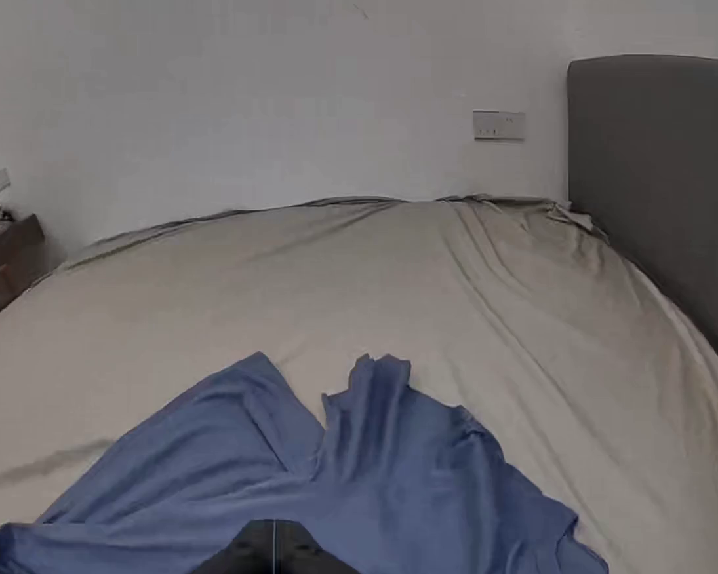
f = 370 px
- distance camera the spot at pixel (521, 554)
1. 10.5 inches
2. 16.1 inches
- 1
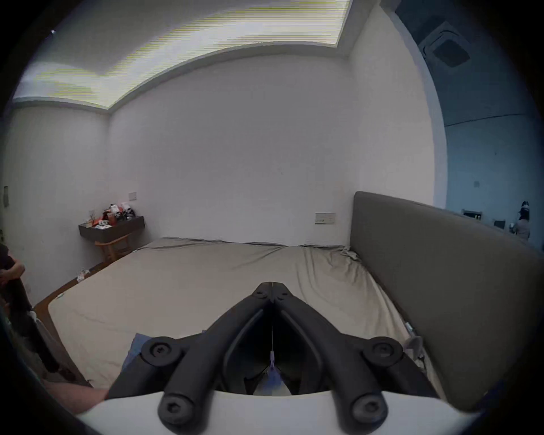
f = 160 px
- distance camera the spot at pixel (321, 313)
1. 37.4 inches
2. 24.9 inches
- 2
